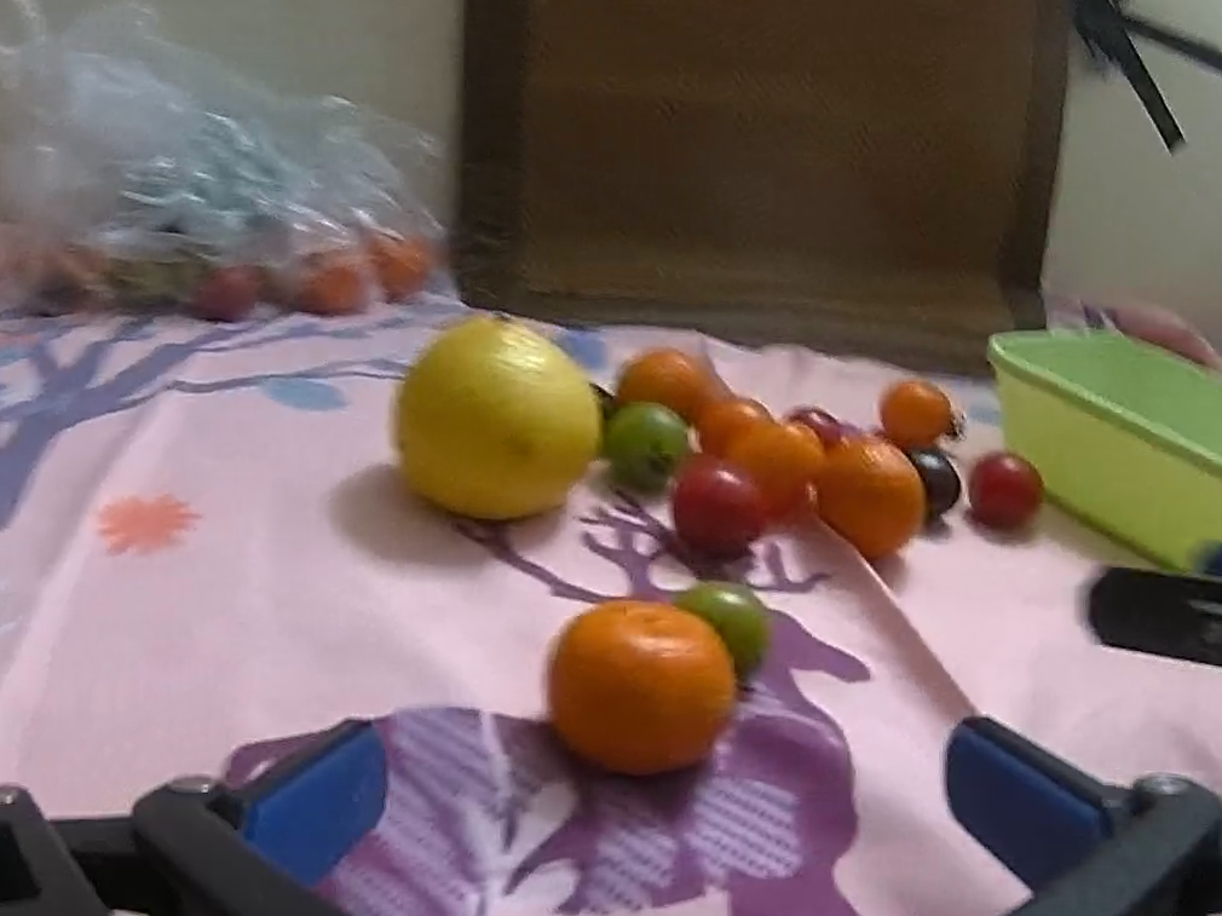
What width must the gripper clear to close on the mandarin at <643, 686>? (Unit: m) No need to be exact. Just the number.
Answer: 0.04
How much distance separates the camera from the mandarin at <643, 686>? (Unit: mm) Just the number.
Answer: 176
